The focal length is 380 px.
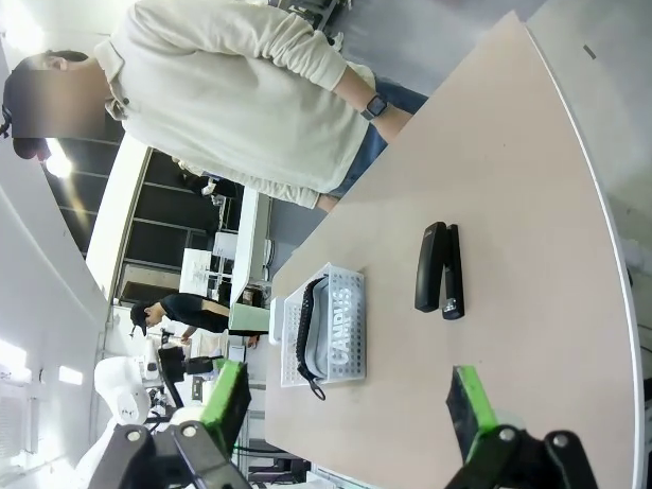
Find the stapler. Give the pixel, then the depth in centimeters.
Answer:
(439, 267), 44.3 centimeters

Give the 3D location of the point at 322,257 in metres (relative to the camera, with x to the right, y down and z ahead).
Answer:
(-0.008, 0.031, 0.936)

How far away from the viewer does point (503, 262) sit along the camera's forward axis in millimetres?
392

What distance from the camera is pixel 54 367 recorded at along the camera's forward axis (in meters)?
3.146

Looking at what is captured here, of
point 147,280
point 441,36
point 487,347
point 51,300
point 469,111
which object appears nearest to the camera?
point 487,347

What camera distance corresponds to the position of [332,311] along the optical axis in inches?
25.54

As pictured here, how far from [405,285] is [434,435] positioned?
0.745ft

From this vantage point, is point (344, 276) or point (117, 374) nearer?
point (344, 276)

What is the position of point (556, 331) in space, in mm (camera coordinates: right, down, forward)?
(215, 80, 308)

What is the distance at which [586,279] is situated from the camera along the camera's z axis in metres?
0.286

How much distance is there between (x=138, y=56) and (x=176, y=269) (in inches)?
248.13

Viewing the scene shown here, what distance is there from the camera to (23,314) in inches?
98.20

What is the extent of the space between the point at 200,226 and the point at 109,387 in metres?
6.117

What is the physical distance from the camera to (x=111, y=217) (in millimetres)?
6063

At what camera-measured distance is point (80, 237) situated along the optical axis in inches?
217.04

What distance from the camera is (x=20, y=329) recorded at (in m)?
2.420

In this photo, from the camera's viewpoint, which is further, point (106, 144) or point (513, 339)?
point (106, 144)

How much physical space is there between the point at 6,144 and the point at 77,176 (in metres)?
4.057
